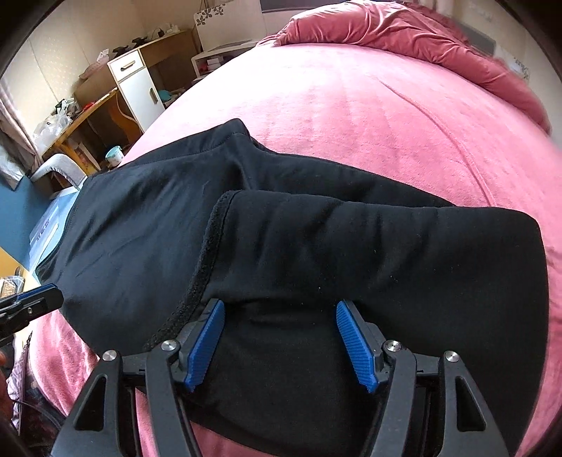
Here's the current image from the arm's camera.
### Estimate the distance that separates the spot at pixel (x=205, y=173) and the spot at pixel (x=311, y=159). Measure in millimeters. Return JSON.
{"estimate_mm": 94}

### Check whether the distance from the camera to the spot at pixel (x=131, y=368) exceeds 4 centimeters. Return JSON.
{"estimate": true}

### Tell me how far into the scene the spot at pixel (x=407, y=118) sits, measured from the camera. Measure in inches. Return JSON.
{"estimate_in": 9.0}

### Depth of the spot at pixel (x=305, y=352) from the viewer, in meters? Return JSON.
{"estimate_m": 0.107}

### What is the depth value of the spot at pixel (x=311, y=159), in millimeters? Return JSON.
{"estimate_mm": 159}

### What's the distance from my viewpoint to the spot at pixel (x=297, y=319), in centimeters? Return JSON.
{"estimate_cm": 11.7}

